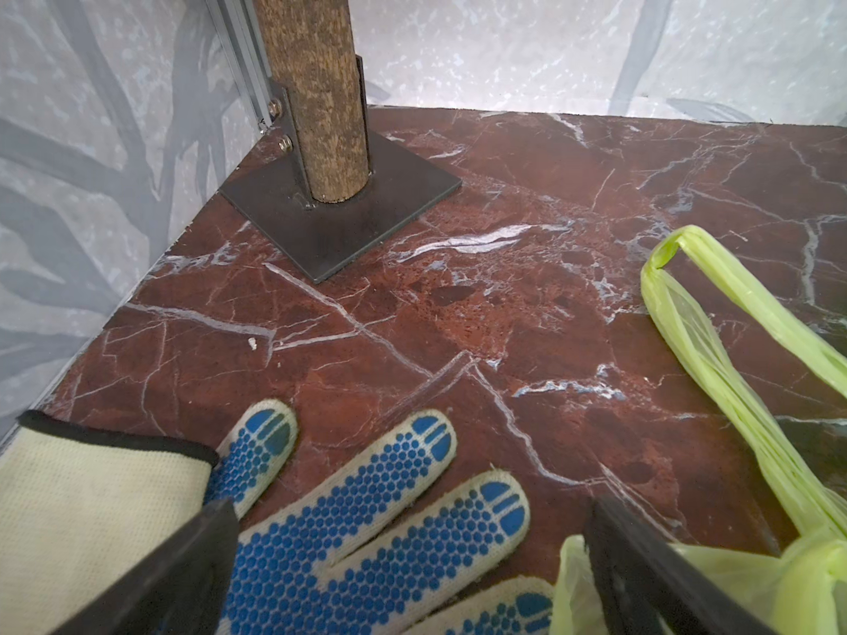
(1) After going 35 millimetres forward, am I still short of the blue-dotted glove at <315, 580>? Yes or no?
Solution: no
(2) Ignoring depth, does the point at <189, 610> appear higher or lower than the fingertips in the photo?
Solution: In the photo, the point at <189, 610> appears lower than the fingertips.
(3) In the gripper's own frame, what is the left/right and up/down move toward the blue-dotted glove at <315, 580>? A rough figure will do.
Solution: To center the blue-dotted glove at <315, 580> on the tool axis, the gripper moves 4 centimetres to the left and 6 centimetres down.
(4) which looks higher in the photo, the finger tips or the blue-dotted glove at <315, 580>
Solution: The finger tips are higher in the photo.
